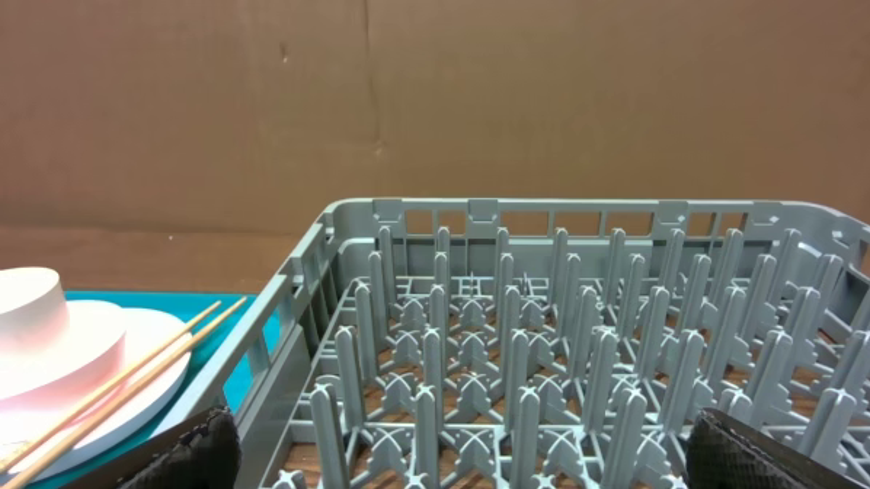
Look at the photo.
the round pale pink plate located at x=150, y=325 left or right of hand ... Left
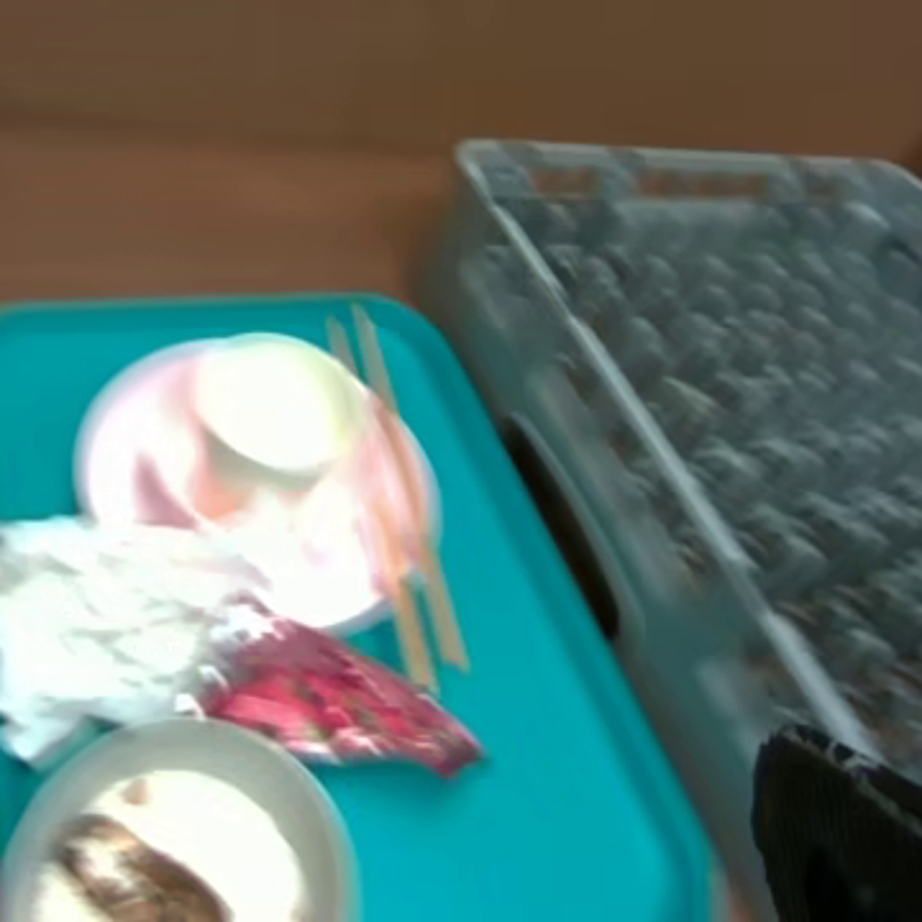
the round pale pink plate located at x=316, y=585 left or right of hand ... Left
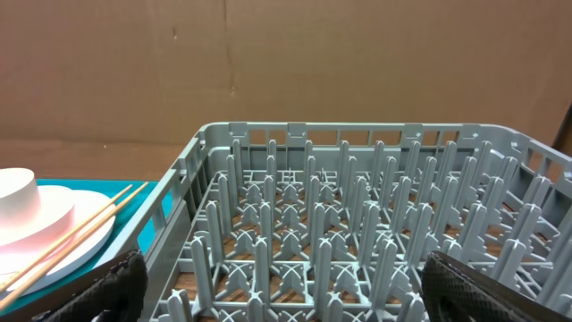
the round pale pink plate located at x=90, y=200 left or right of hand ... Left
